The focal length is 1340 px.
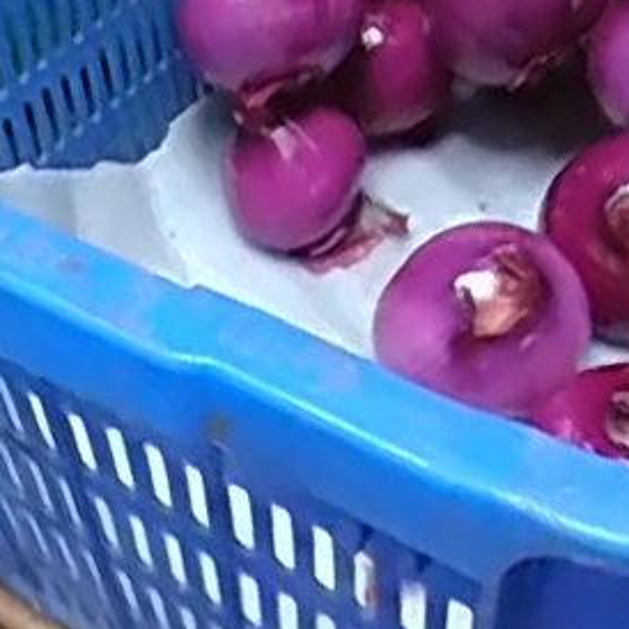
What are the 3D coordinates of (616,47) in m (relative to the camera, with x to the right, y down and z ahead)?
(0.145, -0.128, 0.638)

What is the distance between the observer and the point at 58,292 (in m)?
0.305

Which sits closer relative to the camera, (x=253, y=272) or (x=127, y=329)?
(x=127, y=329)

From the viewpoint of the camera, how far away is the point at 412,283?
61.3 centimetres

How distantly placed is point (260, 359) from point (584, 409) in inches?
11.87

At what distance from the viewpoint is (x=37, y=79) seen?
612mm

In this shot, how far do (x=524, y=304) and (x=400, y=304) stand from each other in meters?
0.061

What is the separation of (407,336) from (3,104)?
210 mm

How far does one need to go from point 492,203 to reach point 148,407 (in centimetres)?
43.3

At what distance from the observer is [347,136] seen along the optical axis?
670 millimetres

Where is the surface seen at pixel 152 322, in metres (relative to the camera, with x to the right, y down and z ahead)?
(-0.036, 0.002, 0.298)

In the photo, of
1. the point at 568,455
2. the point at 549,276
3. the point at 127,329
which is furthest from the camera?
the point at 549,276

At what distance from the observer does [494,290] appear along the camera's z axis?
579 mm

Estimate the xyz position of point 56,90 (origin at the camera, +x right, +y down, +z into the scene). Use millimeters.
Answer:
(-122, -106, 625)

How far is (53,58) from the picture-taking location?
2.023 ft

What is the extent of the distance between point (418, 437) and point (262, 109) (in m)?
0.396

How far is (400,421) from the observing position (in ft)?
0.919

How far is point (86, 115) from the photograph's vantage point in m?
0.649

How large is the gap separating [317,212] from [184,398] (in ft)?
1.235

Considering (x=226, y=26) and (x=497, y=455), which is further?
(x=226, y=26)

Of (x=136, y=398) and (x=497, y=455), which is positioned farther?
(x=136, y=398)

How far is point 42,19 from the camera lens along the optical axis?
601 mm

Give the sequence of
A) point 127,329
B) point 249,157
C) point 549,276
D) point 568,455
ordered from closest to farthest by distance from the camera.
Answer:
point 568,455 → point 127,329 → point 549,276 → point 249,157
